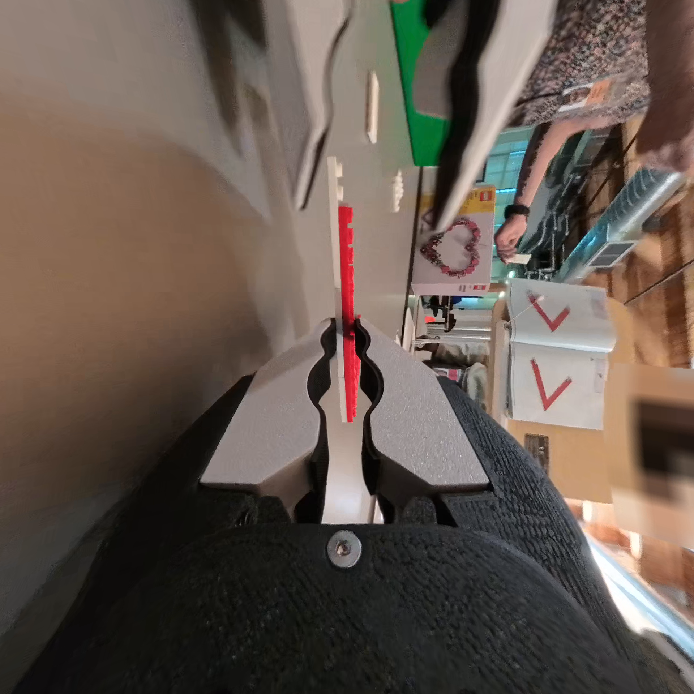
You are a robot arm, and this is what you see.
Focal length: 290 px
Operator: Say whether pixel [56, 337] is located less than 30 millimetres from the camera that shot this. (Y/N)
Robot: N.
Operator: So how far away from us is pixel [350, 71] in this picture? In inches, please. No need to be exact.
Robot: 8 inches.
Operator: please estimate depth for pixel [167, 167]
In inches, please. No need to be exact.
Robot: 3 inches.
